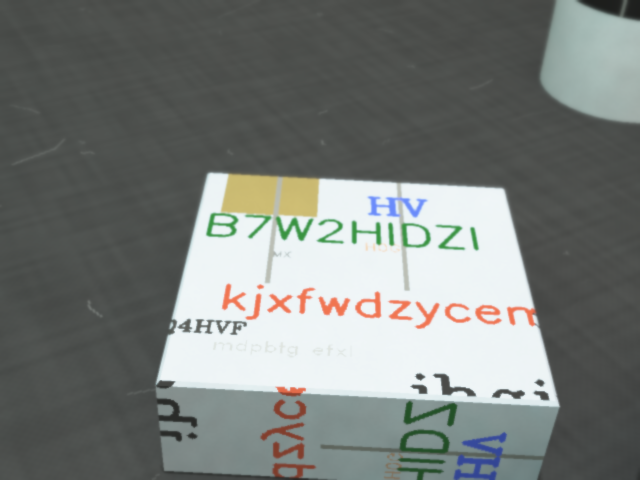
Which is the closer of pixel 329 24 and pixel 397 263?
pixel 397 263

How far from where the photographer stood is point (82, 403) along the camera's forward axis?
0.207 m

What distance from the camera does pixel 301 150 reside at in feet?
0.998

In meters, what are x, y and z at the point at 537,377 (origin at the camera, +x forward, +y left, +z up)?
(0.180, -0.045, -0.029)

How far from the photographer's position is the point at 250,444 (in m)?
0.185

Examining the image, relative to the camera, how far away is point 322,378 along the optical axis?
0.177m

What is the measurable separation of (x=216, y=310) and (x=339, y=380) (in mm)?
34

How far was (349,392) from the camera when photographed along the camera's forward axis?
0.175m

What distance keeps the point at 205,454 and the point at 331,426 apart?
29mm

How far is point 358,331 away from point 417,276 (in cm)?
2.5

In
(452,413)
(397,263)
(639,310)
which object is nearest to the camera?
(452,413)

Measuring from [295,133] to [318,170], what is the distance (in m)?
0.026

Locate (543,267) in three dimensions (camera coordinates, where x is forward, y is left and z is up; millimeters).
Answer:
(257, -66, -8)

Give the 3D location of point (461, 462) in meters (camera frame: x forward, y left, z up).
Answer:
(0.186, -0.030, -0.048)

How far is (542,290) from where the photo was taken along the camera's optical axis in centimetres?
24.8

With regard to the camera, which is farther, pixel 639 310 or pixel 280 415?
pixel 639 310

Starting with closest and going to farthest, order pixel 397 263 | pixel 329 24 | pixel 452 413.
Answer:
pixel 452 413
pixel 397 263
pixel 329 24

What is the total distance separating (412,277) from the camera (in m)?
0.205

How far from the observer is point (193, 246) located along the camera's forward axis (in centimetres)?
21.1

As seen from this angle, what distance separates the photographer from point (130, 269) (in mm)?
248

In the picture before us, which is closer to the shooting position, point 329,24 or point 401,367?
point 401,367

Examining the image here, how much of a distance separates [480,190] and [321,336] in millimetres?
74

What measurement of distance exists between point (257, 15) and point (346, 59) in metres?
0.058
